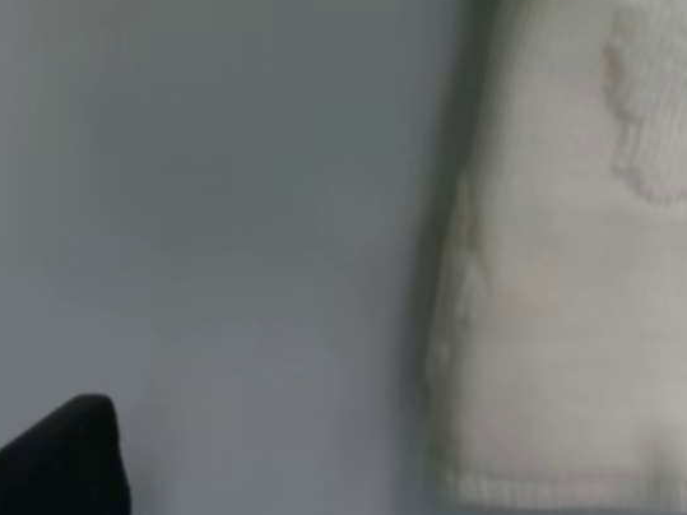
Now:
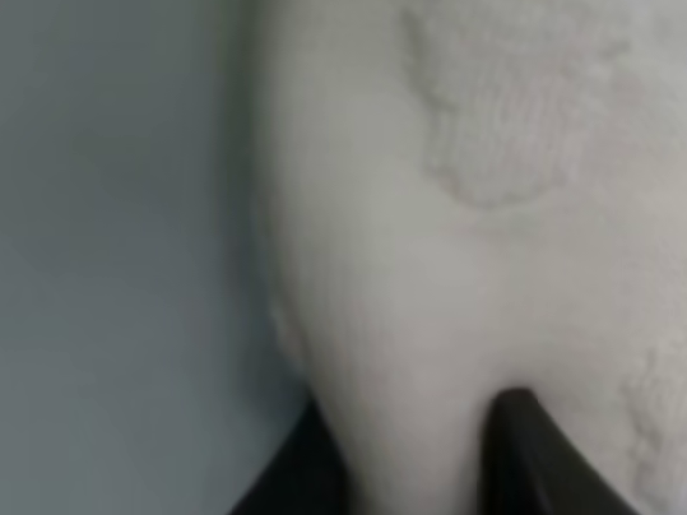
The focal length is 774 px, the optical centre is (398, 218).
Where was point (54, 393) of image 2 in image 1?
[213, 308]
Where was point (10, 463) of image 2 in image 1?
[169, 365]
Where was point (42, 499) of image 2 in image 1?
[190, 398]
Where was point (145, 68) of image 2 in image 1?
[321, 52]
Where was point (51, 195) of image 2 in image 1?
[235, 147]
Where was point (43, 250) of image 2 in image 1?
[223, 190]
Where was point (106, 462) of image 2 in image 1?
[246, 370]
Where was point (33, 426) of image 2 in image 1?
[192, 335]
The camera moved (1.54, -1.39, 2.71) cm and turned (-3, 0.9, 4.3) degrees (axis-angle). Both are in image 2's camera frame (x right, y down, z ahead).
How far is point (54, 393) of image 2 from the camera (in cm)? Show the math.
Match in image 1: (213, 308)
Lens distortion: small
Corrected for the turn = (213, 308) rotated by (3, -0.9, -4.3) degrees = (207, 281)
Shift in x = 207 - 54 = 153 px
Pixels from centre = 207 - 398 = -191 px
Depth = (focal length · move right - pixels from centre · move ahead) / shift = (774 · 1.54 - (-191) · 2.71) / 153 = (1191.96 - (-517.61)) / 153 = 1709.57 / 153 = 11.2 cm
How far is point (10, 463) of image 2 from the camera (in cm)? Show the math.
Match in image 1: (169, 365)
Lens distortion: small
Corrected for the turn = (169, 365) rotated by (3, -0.9, -4.3) degrees = (168, 341)
Shift in x = 168 - 10 = 158 px
Pixels from centre = 168 - 398 = -230 px
Depth = (focal length · move right - pixels from centre · move ahead) / shift = (774 · 1.54 - (-230) · 2.71) / 158 = (1191.96 - (-623.3)) / 158 = 1815.26 / 158 = 11.5 cm
